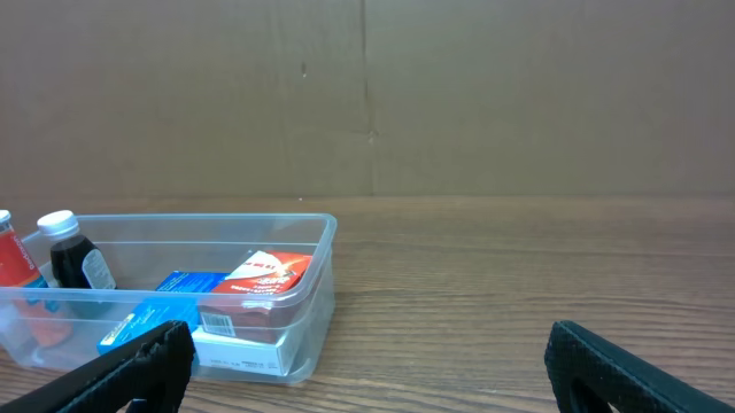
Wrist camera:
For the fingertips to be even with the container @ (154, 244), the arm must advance 0.291 m.
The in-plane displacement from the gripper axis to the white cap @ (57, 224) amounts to 0.312 m to the left and 0.102 m down.
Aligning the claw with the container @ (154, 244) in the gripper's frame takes 0.241 m to the left and 0.145 m down.
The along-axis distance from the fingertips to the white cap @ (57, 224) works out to 0.258 m.
